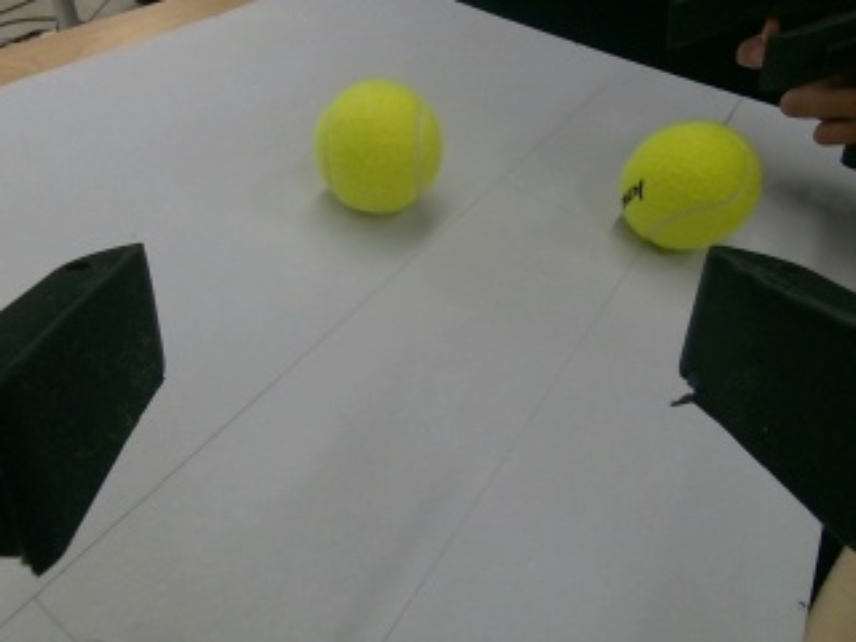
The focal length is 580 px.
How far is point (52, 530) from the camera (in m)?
0.066
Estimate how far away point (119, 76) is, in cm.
39.8
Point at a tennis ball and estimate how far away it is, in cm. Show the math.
Location: (691, 183)
Edges: (690, 124), (690, 247)
Span in pixels = 247 - 124 = 123 px
Actual span: about 6.1 cm
Distance from the camera = focal length * actual span / span in pixels = 580 * 6.1 / 123 = 28.8 cm
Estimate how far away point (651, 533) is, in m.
0.199
